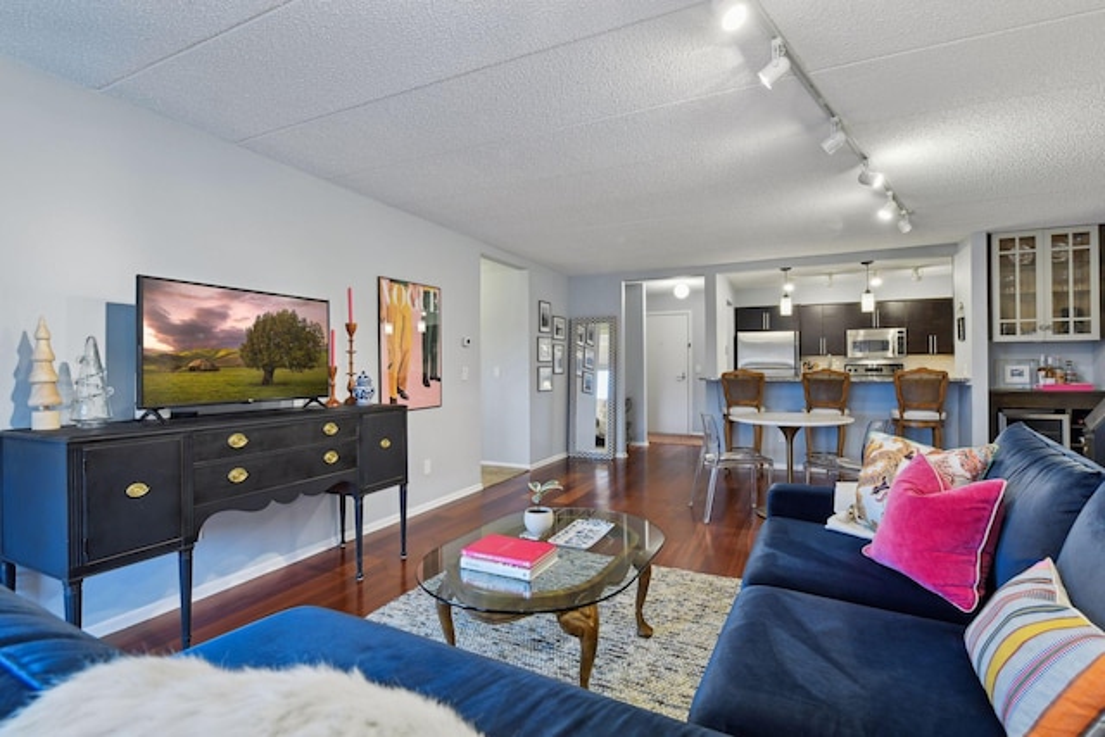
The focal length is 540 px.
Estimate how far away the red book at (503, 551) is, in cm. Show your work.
Edge pixels: (468, 544), (549, 557)
Physical size: about 29.5 cm
Size in the image = sqrt((549 - 468)^2 + (557 - 544)^2) = 82 px
Depth = focal length * physical size / size in the image = 540 * 29.5 / 82 = 194.3 cm
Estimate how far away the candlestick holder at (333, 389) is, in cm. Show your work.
Edge pixels: (333, 365), (333, 407)
Physical size: about 25.7 cm
Size in the image = 407 - 365 = 42 px
Depth = focal length * physical size / size in the image = 540 * 25.7 / 42 = 330.4 cm
